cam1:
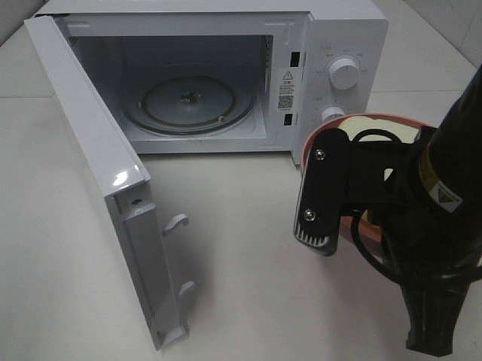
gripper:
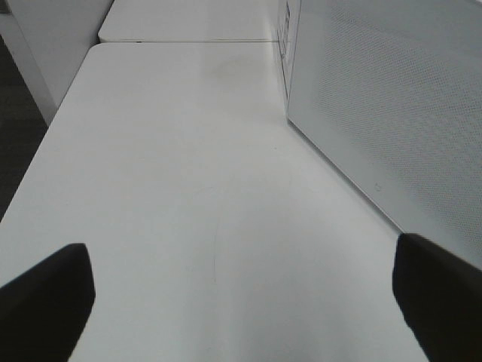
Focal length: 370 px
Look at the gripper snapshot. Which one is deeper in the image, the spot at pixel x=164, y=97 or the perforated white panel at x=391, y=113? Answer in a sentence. It would be the spot at pixel x=164, y=97.
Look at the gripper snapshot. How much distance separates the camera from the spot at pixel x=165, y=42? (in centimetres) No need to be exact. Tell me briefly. Approximately 70 centimeters.
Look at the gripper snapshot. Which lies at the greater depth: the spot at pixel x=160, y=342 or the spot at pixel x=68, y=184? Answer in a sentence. That's the spot at pixel x=68, y=184.
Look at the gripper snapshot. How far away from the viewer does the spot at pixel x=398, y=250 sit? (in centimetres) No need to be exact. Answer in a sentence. I'd say 12 centimeters.
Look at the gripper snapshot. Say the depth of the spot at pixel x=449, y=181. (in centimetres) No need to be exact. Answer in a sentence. It's roughly 33 centimeters from the lens.
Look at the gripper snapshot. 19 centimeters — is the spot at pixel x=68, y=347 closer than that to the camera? Yes.
